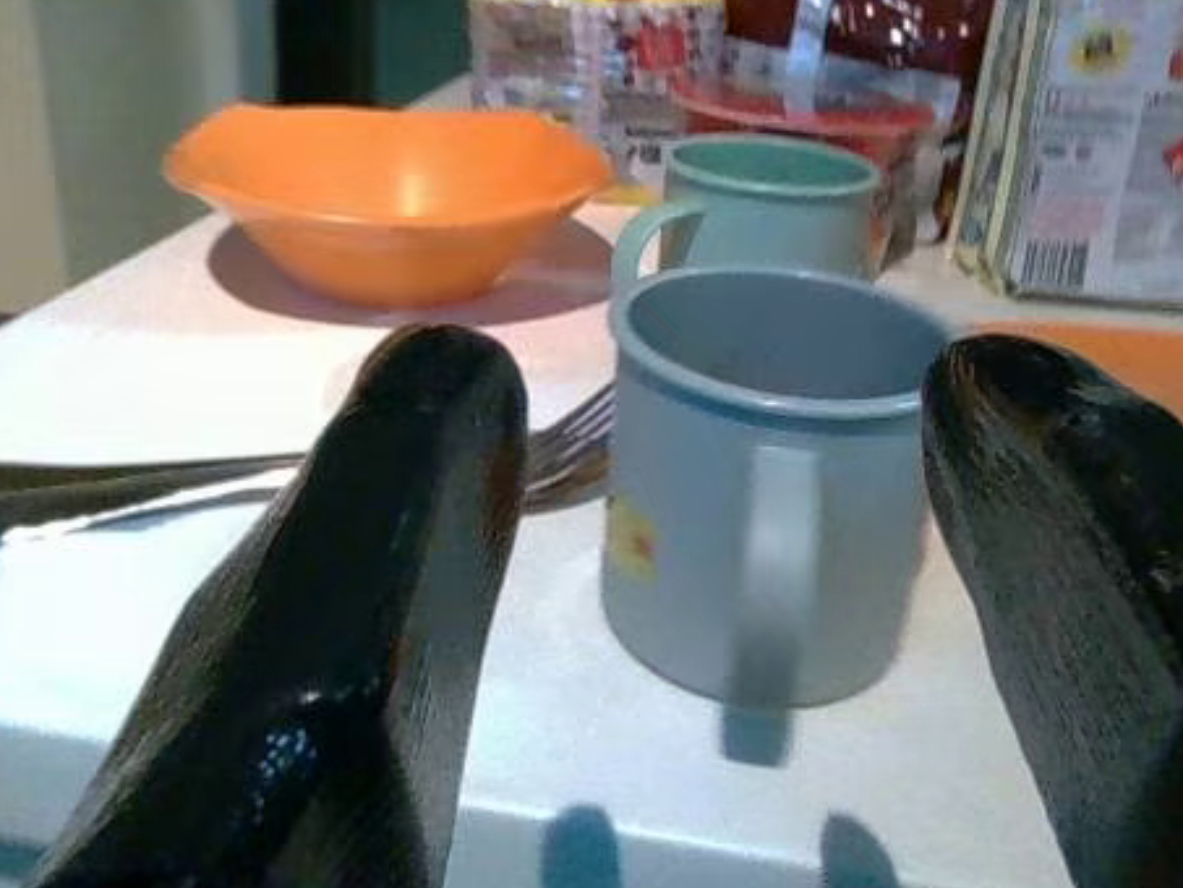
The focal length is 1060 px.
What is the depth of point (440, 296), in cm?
42.7
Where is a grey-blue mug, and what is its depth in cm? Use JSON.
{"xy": [769, 471], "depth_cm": 20.6}
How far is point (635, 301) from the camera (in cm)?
25.2
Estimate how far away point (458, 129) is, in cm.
53.3
